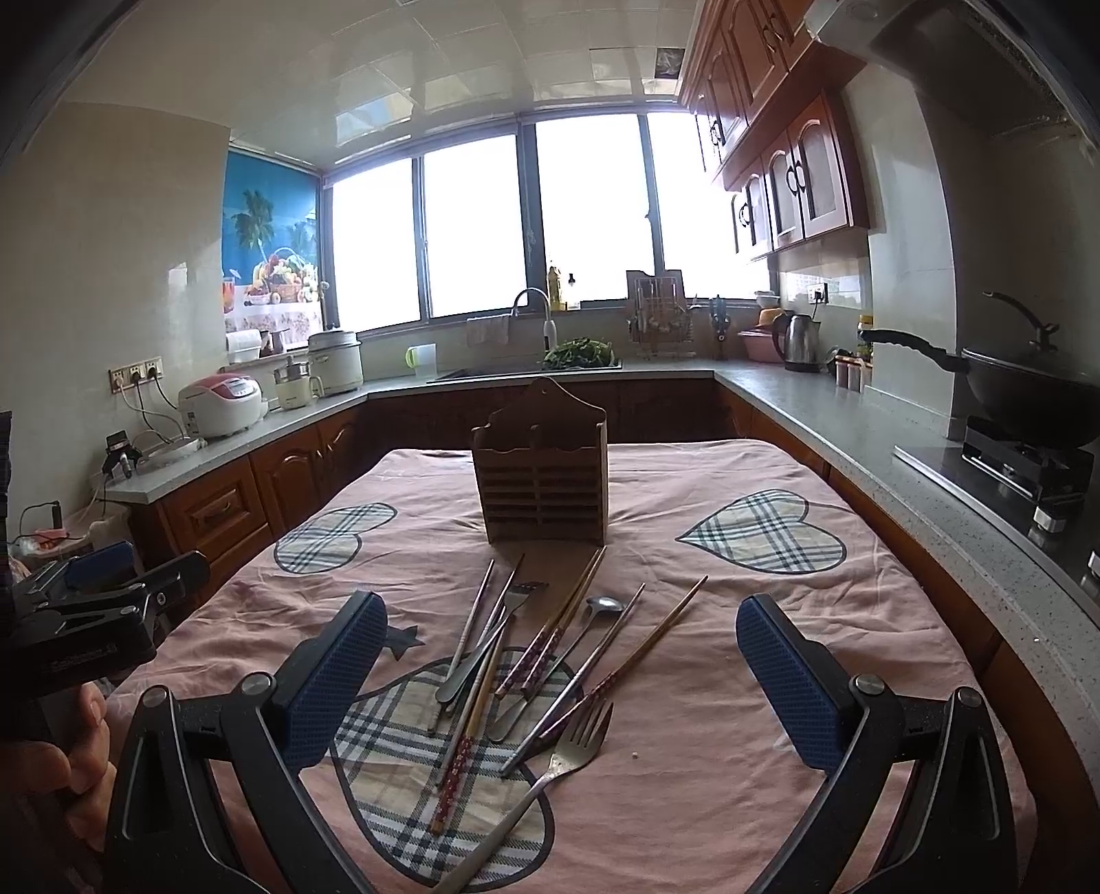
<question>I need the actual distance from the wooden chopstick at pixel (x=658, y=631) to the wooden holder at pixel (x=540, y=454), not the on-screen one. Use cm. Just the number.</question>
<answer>22.2</answer>
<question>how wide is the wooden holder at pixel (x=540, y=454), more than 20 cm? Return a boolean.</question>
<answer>False</answer>
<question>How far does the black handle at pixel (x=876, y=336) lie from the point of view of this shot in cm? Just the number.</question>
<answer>50.9</answer>
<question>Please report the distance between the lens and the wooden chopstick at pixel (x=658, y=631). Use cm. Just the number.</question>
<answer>31.8</answer>
